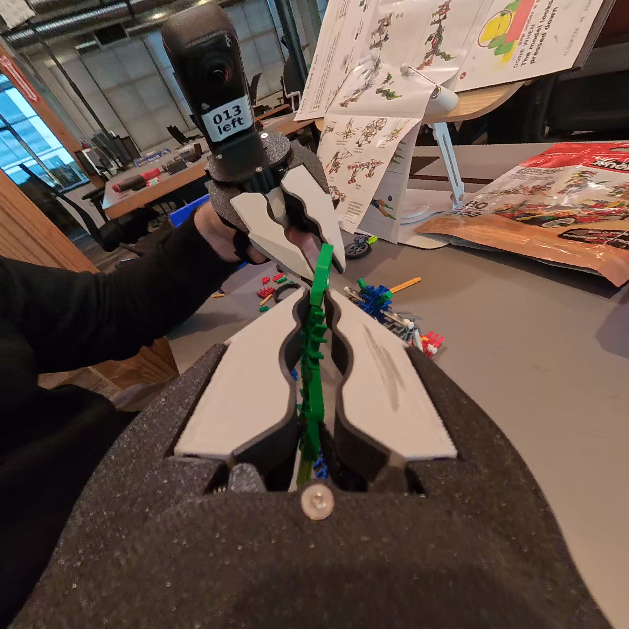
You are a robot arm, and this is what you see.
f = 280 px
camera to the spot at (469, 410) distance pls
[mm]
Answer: I'd say 72mm.
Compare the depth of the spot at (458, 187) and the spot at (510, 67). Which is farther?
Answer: That would be the spot at (458, 187).
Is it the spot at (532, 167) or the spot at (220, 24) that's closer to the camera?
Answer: The spot at (220, 24).
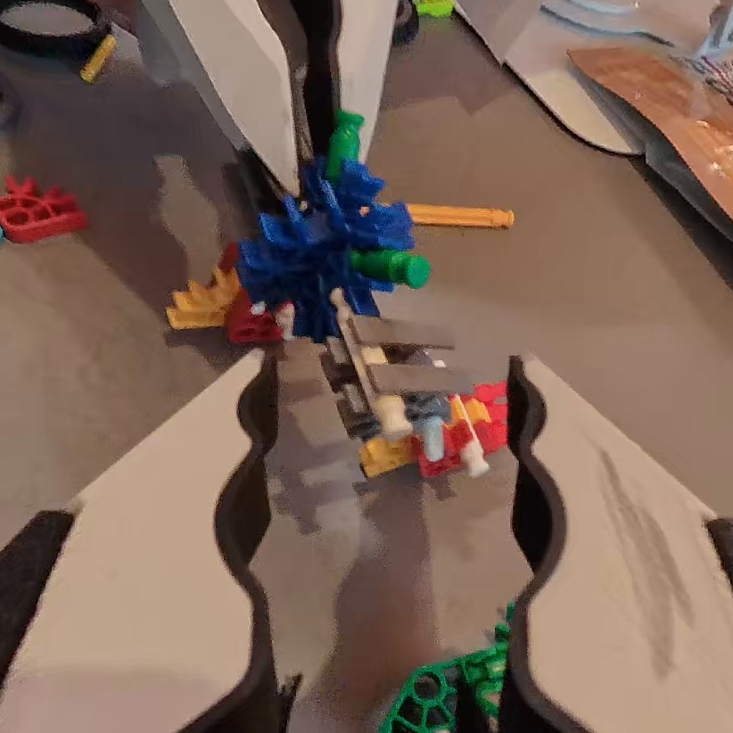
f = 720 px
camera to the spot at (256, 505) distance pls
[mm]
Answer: I'd say 105mm.
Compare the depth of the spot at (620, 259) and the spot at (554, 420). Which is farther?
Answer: That would be the spot at (620, 259).
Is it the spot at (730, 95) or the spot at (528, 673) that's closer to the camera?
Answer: The spot at (528, 673).
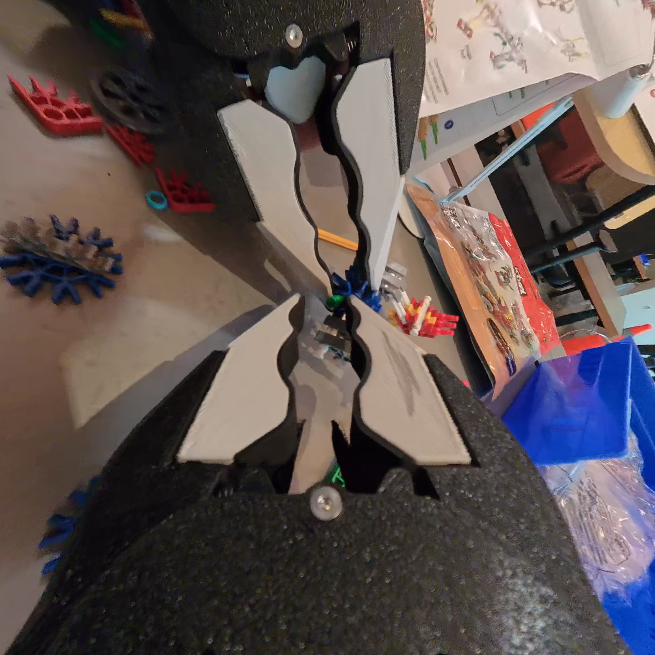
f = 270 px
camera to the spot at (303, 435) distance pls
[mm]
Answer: I'd say 161mm.
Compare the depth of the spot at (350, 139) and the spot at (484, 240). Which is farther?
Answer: That would be the spot at (484, 240).
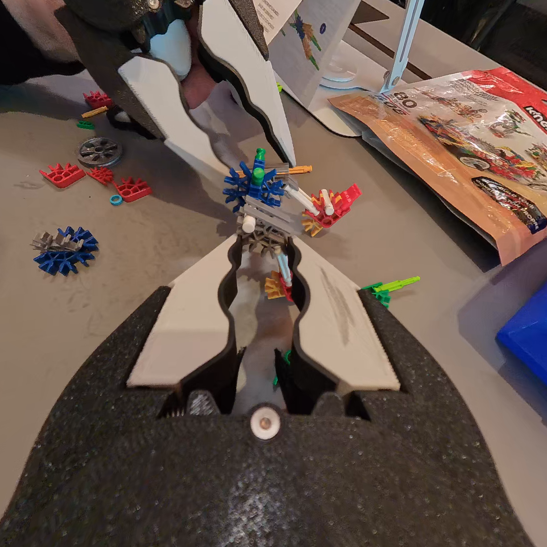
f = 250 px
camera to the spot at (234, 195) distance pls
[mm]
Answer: I'd say 154mm.
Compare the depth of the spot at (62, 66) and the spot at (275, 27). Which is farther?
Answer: That would be the spot at (62, 66).
